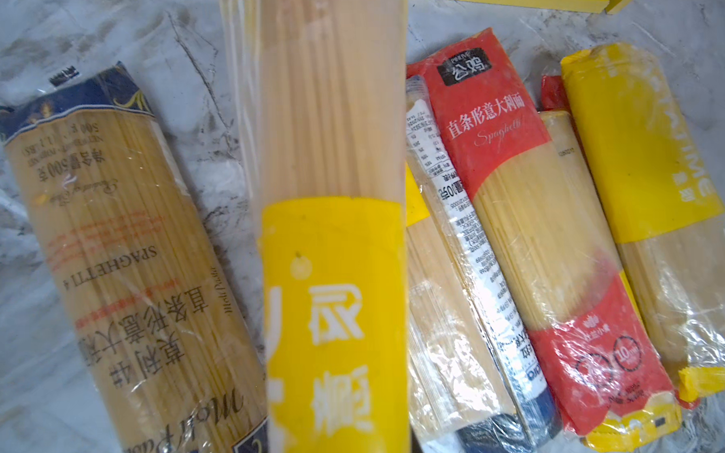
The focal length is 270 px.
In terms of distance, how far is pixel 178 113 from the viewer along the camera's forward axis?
191mm

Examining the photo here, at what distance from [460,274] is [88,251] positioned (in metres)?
0.218

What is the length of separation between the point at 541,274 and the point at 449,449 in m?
0.136

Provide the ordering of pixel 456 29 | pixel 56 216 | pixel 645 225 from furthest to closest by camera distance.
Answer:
pixel 456 29 > pixel 645 225 > pixel 56 216

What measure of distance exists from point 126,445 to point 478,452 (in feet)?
0.713

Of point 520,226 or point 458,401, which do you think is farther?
point 520,226

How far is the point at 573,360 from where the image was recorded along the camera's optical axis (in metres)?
0.185

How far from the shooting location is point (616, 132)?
22.9 cm

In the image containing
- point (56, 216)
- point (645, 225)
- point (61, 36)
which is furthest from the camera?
point (645, 225)

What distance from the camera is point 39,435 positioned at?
13.8cm

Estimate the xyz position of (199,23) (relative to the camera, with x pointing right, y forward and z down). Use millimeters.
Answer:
(-122, 207, -141)

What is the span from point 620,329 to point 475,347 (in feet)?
0.342

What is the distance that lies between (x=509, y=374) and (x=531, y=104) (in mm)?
185

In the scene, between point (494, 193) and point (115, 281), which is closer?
point (115, 281)

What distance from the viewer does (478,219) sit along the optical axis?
8.00 inches

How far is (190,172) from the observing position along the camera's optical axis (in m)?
0.186

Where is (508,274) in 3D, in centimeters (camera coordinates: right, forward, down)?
(10.4, 20.0, 3.3)

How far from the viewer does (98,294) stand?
13.4cm

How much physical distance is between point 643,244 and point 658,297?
4.0cm

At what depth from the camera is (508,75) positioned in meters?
0.219

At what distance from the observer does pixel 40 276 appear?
6.04 inches

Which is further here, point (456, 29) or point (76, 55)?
point (456, 29)

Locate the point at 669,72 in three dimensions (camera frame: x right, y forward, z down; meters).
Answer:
(0.350, 0.343, -0.164)
